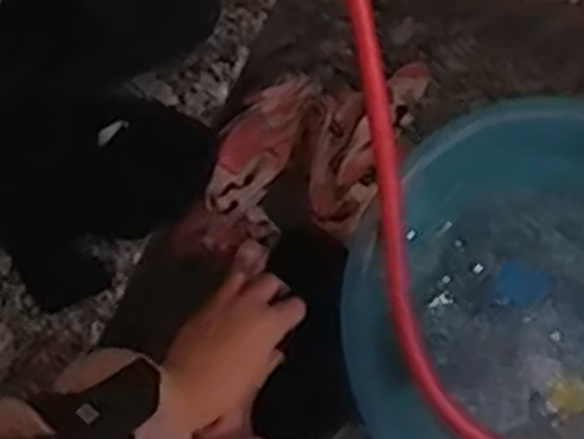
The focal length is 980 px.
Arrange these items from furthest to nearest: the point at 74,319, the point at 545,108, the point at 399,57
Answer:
the point at 399,57, the point at 545,108, the point at 74,319

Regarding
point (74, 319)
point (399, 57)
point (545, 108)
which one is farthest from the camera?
point (399, 57)

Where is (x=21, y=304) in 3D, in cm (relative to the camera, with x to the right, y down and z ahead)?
(-19.7, 6.0, 73.7)

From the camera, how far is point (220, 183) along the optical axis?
0.843m

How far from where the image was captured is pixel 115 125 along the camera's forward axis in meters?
0.728

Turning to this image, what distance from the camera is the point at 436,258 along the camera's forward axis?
0.865 metres

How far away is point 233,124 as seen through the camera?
0.869 m

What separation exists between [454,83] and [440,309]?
22.0cm

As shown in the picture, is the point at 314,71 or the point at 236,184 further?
the point at 314,71

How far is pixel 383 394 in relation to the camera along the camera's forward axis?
2.701 ft

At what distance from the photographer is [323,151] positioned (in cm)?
86.5

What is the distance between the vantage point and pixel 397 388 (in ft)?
2.691

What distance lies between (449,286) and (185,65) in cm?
30.3

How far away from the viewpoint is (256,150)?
2.834ft

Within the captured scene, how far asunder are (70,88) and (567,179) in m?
0.434

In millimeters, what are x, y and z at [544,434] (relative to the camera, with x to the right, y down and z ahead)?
(208, 175, 824)

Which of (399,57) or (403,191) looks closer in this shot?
(403,191)

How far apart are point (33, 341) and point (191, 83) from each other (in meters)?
0.223

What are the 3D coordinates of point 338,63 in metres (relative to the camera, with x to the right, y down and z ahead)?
(0.044, -0.149, 0.926)

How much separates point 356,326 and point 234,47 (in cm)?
24.8

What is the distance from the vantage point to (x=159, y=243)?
0.885m

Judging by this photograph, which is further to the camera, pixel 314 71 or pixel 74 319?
pixel 314 71

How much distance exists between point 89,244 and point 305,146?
24.1cm
